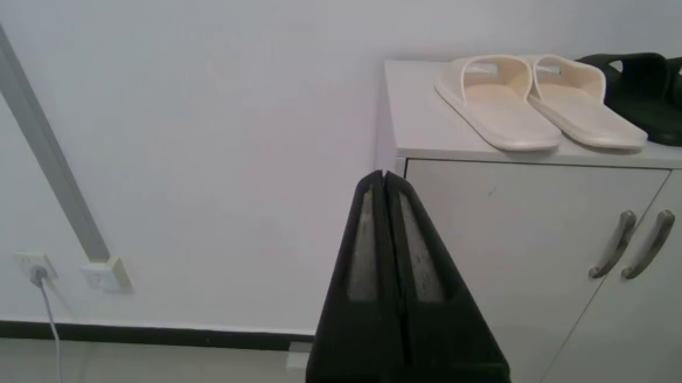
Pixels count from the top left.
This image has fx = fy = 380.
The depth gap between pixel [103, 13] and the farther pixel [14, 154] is 11 centimeters.
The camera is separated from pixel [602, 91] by 36 centimeters.
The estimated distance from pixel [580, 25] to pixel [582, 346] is 41 centimeters.
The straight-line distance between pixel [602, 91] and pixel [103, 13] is 58 centimeters.
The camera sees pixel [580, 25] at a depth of 49 centimeters.
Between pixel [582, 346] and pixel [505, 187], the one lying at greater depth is pixel [582, 346].
